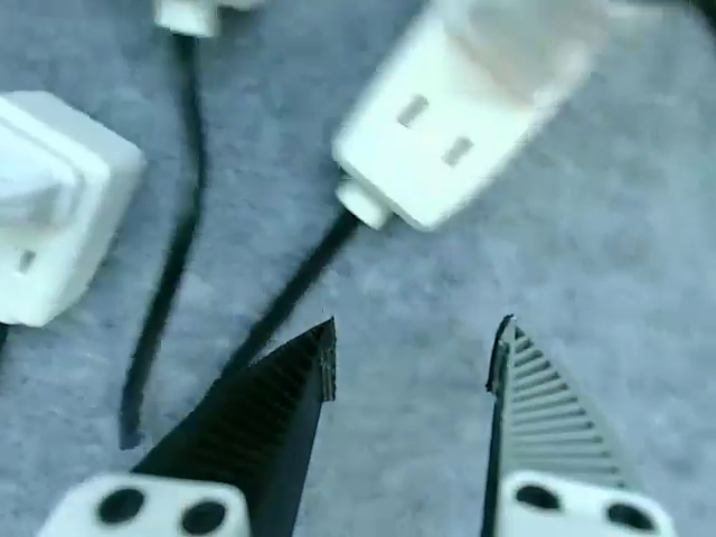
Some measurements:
- the white two-slot socket at [448, 124]-the spot at pixel [79, 367] closer to camera: white two-slot socket at [448, 124]
- closest between the spot at pixel [623, 156] and the spot at pixel [410, 396]: spot at pixel [623, 156]
- Euclidean the spot at pixel [81, 186]–the white two-slot socket at [448, 124] (centimeters): 7.4
- depth to the spot at pixel [118, 342] (centimeters): 14.0
- camera depth of the spot at pixel [613, 263] (centimeters): 12.9
- estimated depth of the spot at pixel [687, 140] (centimeters): 11.8
- the spot at pixel [81, 186] depth (centimeters): 10.2
